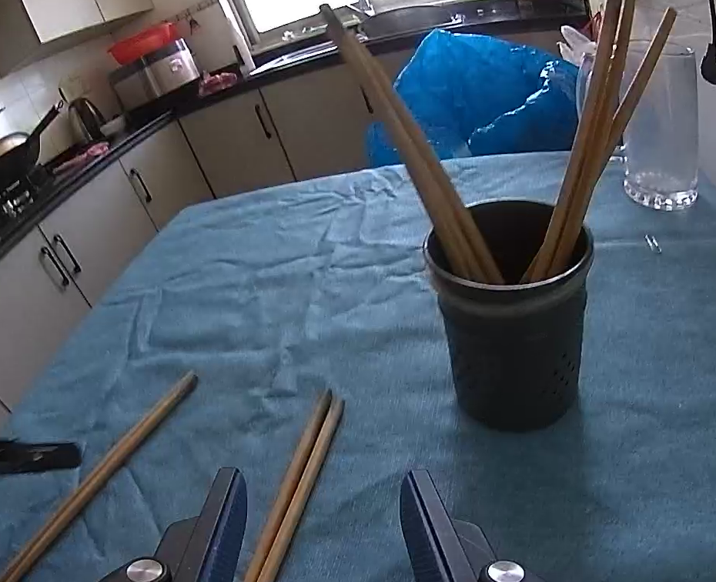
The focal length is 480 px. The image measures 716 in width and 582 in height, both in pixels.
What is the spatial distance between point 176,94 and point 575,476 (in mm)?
1766

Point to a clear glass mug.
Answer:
[661,134]

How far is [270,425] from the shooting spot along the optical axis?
289mm

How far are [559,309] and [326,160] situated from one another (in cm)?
148.4

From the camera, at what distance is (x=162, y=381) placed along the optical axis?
1.171 ft

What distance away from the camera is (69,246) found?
3.634 feet

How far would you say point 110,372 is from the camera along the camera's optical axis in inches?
15.26

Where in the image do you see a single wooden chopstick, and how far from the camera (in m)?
(98,480), 0.277 m

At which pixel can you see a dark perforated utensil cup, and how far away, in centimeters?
(510, 349), 20.4 centimeters

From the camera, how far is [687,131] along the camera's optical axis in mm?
330

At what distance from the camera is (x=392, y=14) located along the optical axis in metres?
1.299

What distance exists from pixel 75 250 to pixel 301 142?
2.682 feet

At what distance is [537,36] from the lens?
117.4 centimetres

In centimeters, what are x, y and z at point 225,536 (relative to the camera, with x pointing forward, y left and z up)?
(8.4, 2.7, -4.9)

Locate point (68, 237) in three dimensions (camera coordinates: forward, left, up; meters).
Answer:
(1.108, 0.773, 0.170)

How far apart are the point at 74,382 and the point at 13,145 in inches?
44.39

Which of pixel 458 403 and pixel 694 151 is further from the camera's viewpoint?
pixel 694 151

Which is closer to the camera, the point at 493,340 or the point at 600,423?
the point at 493,340

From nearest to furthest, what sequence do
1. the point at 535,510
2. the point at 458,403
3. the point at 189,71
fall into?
the point at 535,510, the point at 458,403, the point at 189,71

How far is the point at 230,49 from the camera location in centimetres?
188.1
